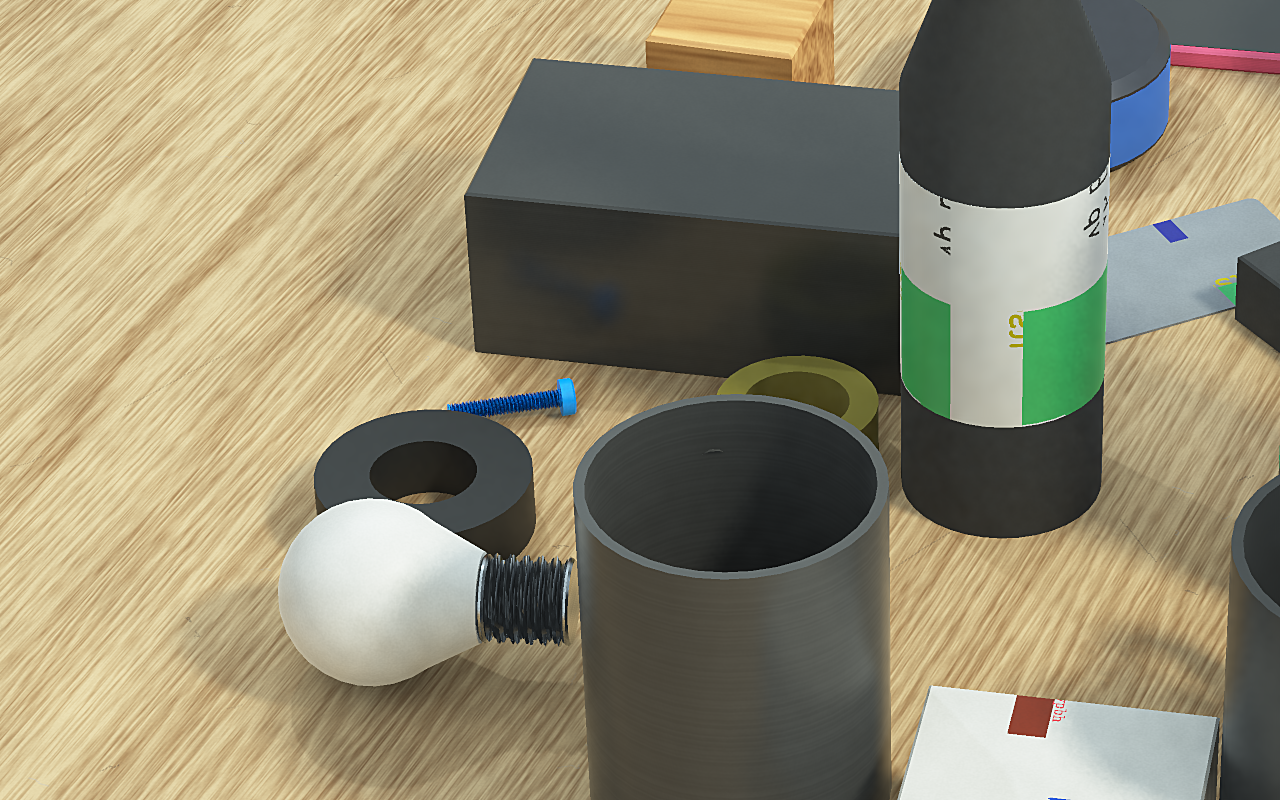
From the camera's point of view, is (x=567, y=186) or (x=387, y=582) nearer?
(x=387, y=582)

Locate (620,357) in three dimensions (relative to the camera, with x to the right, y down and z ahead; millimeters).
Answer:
(-6, -13, 1403)

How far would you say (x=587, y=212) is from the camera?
4.512ft

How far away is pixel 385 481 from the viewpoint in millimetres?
1346

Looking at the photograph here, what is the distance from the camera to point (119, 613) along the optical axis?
1311 millimetres

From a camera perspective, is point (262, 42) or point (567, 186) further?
point (262, 42)

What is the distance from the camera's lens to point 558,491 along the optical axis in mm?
1353

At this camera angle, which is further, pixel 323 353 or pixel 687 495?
pixel 323 353

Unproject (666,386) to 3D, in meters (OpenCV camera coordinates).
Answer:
(0.008, -0.004, 1.397)

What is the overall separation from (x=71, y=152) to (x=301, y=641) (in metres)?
0.323

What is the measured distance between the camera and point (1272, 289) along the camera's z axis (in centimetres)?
139.0

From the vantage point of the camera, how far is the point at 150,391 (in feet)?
4.611

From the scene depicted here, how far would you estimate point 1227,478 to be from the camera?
1.346m

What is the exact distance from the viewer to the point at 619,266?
1384mm

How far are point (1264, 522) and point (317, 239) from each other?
0.418m

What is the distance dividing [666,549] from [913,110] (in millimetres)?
144
